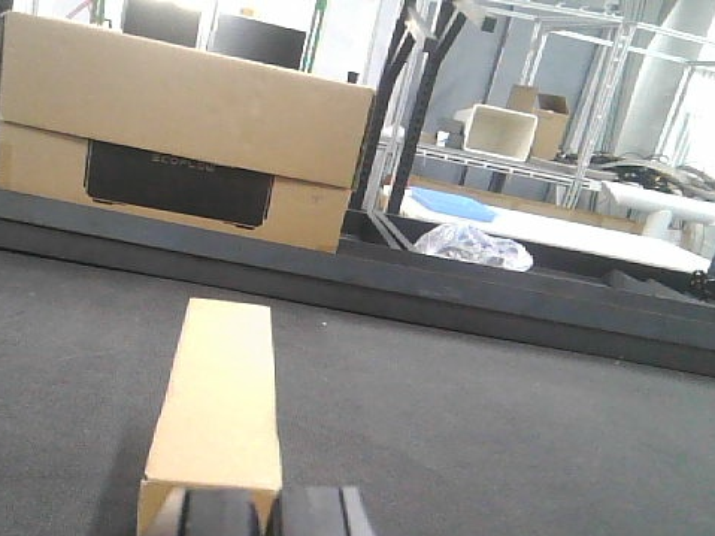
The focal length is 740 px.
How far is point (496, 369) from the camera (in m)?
0.93
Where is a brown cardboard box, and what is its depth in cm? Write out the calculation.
Pixel: (115, 120)
Opposite edges: (1, 98), (353, 168)
Size in the image = √((353 − 1)² + (168 − 98)²) = 359 px
Actual size ≈ 46.1 cm
Distance = focal length × actual size / size in the image = 740 × 46.1 / 359 = 95.0 cm
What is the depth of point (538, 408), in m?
0.84
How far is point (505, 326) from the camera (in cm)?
104.5
